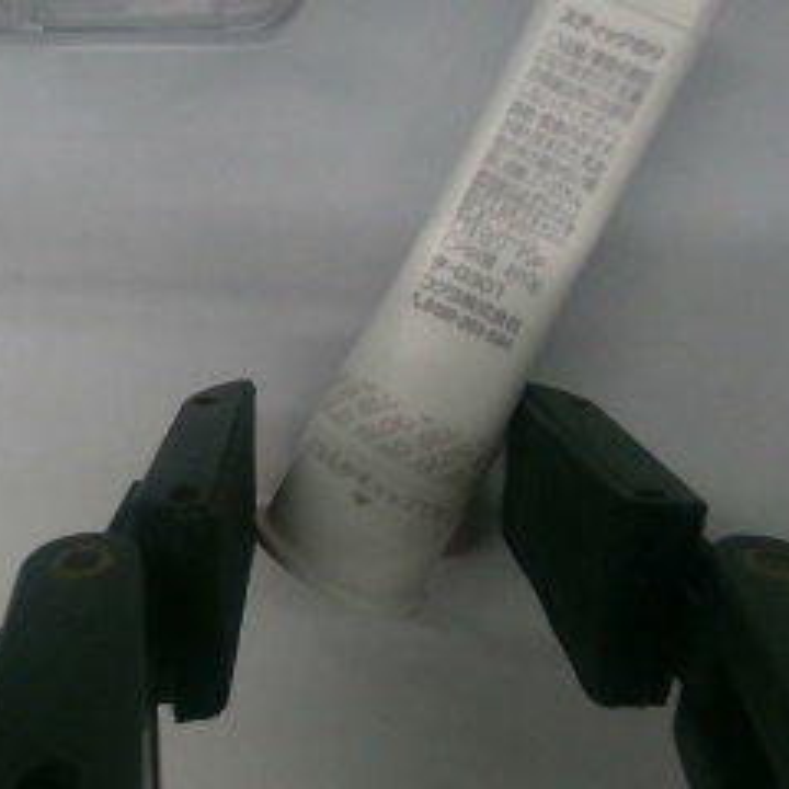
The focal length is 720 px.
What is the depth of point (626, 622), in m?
0.071
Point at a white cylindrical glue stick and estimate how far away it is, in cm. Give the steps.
Pixel: (406, 432)
Edge pixels: (414, 243), (555, 314)
Size in the image = sqrt((555 - 414)^2 + (314 - 243)^2) = 158 px
Physical size: about 1.8 cm
Depth = focal length * physical size / size in the image = 720 * 1.8 / 158 = 8.2 cm
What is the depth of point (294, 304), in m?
0.110
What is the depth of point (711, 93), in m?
0.095
